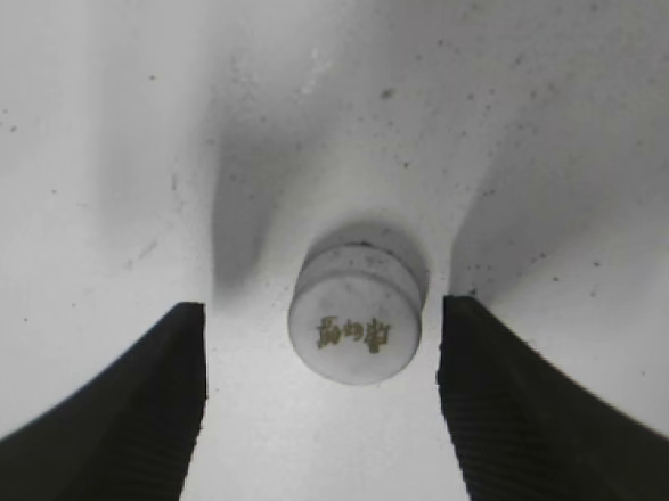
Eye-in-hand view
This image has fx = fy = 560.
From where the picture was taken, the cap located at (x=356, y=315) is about 113 millimetres away.
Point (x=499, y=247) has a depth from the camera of 114 millimetres.
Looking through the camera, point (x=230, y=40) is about 102 millimetres away.
